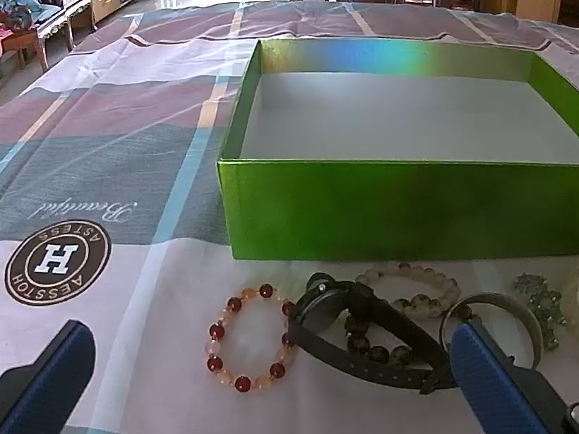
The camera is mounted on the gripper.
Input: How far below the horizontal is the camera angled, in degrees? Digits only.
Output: 41
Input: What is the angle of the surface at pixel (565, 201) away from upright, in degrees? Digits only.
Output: 1
